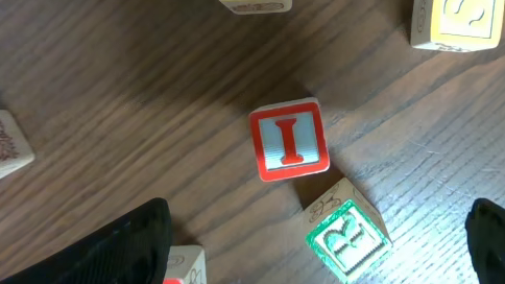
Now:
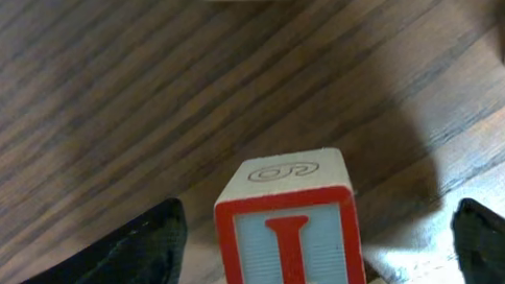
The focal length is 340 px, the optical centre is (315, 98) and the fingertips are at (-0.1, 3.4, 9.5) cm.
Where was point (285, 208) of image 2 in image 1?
[284, 114]
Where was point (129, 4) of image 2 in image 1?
[193, 19]
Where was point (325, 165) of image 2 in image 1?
[306, 100]
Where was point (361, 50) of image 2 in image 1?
[326, 40]
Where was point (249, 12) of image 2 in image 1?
[262, 20]
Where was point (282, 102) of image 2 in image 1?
[281, 72]
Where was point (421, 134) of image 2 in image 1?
[364, 88]
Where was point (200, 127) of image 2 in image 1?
[235, 88]
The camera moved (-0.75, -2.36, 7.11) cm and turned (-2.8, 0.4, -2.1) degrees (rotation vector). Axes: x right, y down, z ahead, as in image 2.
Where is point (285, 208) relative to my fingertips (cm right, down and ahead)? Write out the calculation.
In image 1: (284, 114)
Lens distortion: small
Corrected for the turn = (284, 114) rotated by (2.8, -0.4, 2.1) degrees = (281, 96)
Parallax in y = 96 - 208 = -112 px
Pixels from centre = 96 - 98 = -2 px
Depth = (focal length × move down - pixels from centre × move ahead) / parallax = (340 × (-2.36) - (-2) × 7.11) / (-112) = (-802.4 - (-14.22)) / (-112) = -788.18 / (-112) = 7.0 cm
Right of the camera = (x - centre x) × depth / focal length = (285 - 315) × 7.0 / 340 = -0.6 cm
Down from the camera = (y - centre y) × depth / focal length = (208 - 98) × 7.0 / 340 = 2.3 cm
From the fingertips = (right, down, depth) - fingertips = (-0.6, 2.3, 7.0) - (-0.1, 3.4, 9.5) = (-0.5, -1.1, -2.5) cm
Is that point where the fingertips would close? no
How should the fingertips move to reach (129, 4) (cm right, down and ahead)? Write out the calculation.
In image 1: (193, 19)
Lens distortion: small
Corrected for the turn = (193, 19) rotated by (2.8, -0.4, 2.1) degrees = (192, -4)
Parallax in x = 192 - 129 = 63 px
Pixels from centre = 192 - 315 = -123 px
Depth = (focal length × move right - pixels from centre × move ahead) / parallax = (340 × (-0.75) - (-123) × 7.11) / 63 = (-255 - (-874.53)) / 63 = 619.53 / 63 = 9.8 cm
Right of the camera = (x - centre x) × depth / focal length = (129 - 315) × 9.8 / 340 = -5.4 cm
Down from the camera = (y - centre y) × depth / focal length = (4 - 98) × 9.8 / 340 = -2.7 cm
From the fingertips = (right, down, depth) - fingertips = (-5.4, -2.7, 9.8) - (-0.1, 3.4, 9.5) = (-5.3, -6.1, 0.3) cm
Is that point where the fingertips would close? no
